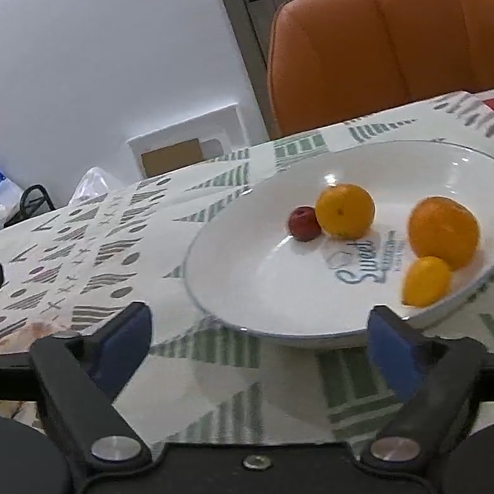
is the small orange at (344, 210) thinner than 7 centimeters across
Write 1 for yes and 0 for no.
1
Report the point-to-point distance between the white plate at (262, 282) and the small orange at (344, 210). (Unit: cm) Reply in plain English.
Roughly 6.9 centimeters in a straight line.
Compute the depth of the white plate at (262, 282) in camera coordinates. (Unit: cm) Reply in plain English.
30.2 centimeters.
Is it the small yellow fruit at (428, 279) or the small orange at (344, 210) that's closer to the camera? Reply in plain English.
Pretty sure it's the small yellow fruit.
